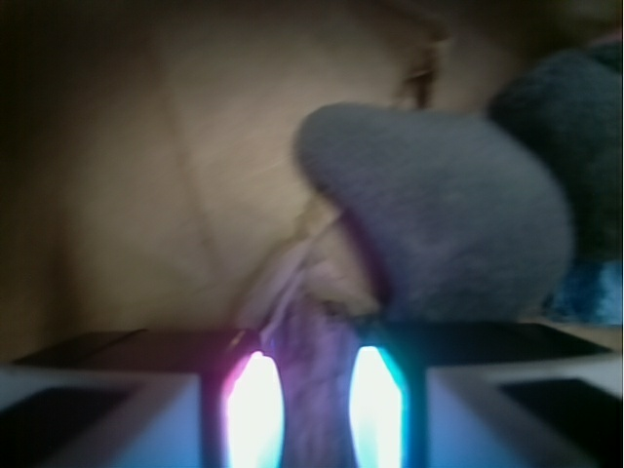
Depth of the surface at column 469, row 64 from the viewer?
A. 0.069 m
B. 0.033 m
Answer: A.
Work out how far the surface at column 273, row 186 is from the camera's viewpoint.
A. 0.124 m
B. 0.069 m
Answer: B.
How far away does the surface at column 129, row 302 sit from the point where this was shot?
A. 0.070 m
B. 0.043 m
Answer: A.
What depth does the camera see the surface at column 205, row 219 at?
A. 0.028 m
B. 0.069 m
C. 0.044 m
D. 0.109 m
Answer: B.
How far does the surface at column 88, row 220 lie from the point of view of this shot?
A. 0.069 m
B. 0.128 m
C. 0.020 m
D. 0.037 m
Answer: A.
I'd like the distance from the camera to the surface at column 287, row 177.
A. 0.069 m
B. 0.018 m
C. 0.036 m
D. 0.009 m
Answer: A.
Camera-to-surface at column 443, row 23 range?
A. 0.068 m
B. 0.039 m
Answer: A.
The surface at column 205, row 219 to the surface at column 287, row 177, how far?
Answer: 0.020 m
